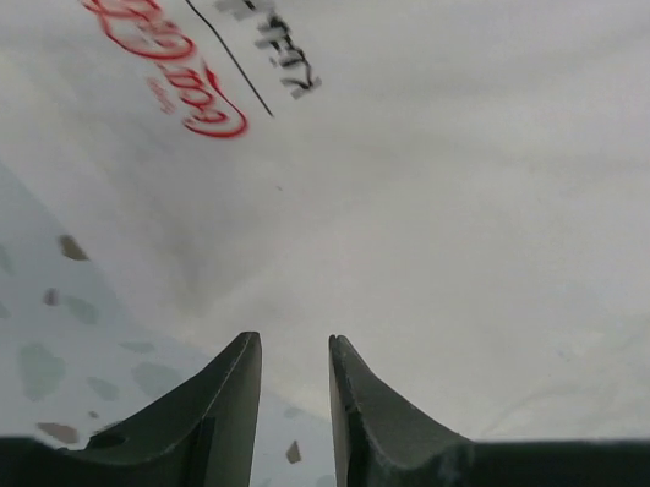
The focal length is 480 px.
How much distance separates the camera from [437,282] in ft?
0.72

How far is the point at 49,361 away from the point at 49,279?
4.5 cm

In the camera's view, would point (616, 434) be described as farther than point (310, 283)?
Yes

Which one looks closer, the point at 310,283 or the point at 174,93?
the point at 174,93

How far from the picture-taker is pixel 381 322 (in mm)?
227

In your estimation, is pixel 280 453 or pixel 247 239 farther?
pixel 280 453

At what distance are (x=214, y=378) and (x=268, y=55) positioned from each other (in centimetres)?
11.7

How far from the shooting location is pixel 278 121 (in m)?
0.18

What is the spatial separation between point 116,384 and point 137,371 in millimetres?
14

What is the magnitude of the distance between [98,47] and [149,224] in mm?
67

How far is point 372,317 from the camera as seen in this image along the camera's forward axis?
22.5 cm

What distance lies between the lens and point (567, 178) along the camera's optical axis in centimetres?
20.3

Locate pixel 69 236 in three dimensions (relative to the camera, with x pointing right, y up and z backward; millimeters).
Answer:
(-104, 3, -191)

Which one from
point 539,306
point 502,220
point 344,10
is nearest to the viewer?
point 344,10

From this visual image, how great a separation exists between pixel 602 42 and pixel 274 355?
188mm

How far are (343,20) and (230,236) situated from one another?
0.304 feet

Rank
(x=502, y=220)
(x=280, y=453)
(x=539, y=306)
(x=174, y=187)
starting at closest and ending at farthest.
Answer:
(x=174, y=187) → (x=502, y=220) → (x=539, y=306) → (x=280, y=453)

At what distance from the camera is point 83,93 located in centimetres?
16.9

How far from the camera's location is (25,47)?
16.0cm

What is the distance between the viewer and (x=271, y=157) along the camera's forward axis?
18.6cm

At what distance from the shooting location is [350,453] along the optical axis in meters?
0.07

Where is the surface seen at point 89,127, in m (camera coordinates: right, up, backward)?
(-0.086, 0.042, -0.174)

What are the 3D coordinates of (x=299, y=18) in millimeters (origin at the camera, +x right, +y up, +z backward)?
(-9, 77, -166)
